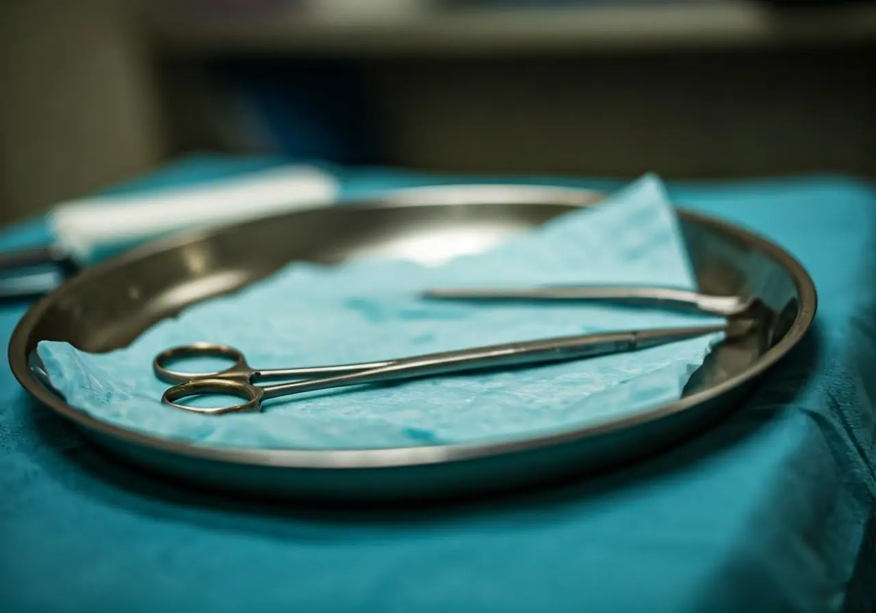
Quick one: depth of the forceps at pixel x=403, y=366?
around 41.6 centimetres
Who's farther from the camera here, the white cylindrical object or the spot at pixel x=247, y=319?
the white cylindrical object
How far is the blue sterile paper at pixel x=422, y=328 from me, looking through this camera?
around 47.4 centimetres
